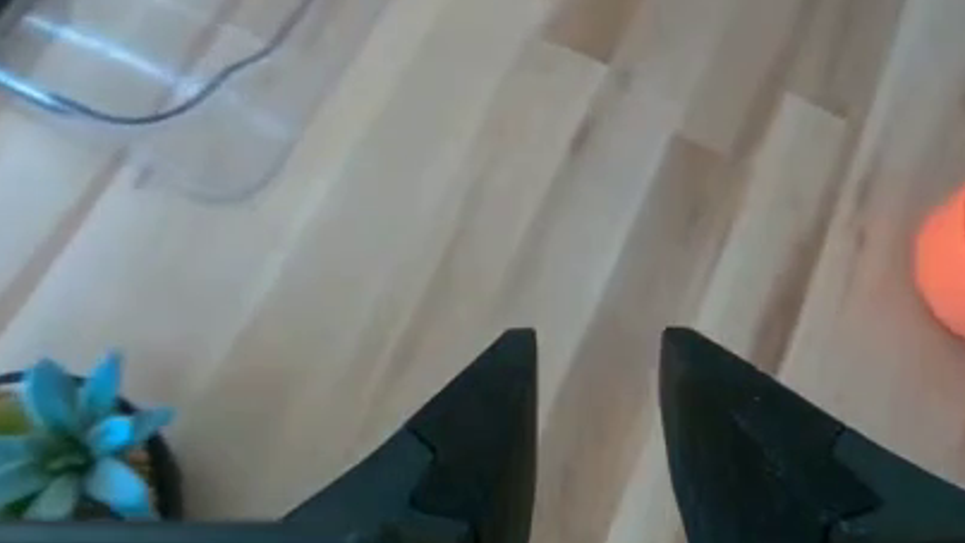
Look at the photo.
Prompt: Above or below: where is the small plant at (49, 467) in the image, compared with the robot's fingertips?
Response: below

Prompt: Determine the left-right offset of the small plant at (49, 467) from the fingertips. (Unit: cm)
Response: left: 15.5

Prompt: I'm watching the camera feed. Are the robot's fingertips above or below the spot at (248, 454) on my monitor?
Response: above

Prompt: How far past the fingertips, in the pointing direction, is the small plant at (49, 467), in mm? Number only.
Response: 93

